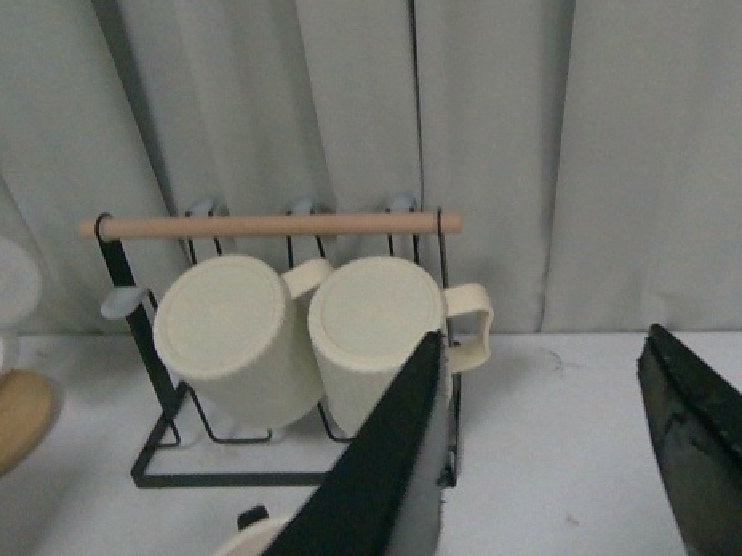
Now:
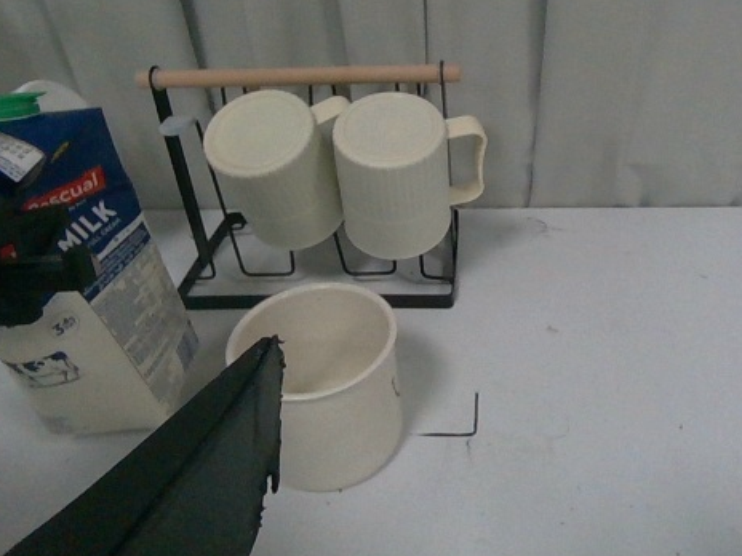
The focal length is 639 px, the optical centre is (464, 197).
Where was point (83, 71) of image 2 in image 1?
[28, 202]
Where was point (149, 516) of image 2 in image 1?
on the gripper
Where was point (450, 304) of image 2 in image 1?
[452, 481]
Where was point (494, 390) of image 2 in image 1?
out of view
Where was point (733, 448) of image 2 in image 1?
out of view
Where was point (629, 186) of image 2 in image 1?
[654, 313]
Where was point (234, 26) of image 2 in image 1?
[200, 150]
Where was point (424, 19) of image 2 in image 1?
[419, 149]
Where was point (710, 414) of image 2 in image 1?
out of view
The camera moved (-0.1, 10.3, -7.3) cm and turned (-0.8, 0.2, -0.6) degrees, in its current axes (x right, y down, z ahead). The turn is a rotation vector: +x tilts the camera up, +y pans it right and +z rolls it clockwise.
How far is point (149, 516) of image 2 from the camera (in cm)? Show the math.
Match in image 1: it moves with the camera, so can't triangulate
Estimated depth ≈ 6.5 cm
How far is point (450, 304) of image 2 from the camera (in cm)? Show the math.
Match in image 1: (452, 481)
Lens distortion: small
With the camera's turn undone = (452, 481) rotated by (0.8, -0.2, 0.6) degrees = (447, 470)
Shift in y = 470 − 304 = 166 px
Pixels from centre = 470 − 197 = 273 px
Depth = (focal length × move down − pixels from centre × move ahead) ÷ shift = (639 × 10.3 − 273 × (-7.3)) ÷ 166 = (6581.7 − (-1992.9)) ÷ 166 = 8574.6 ÷ 166 = 51.7 cm
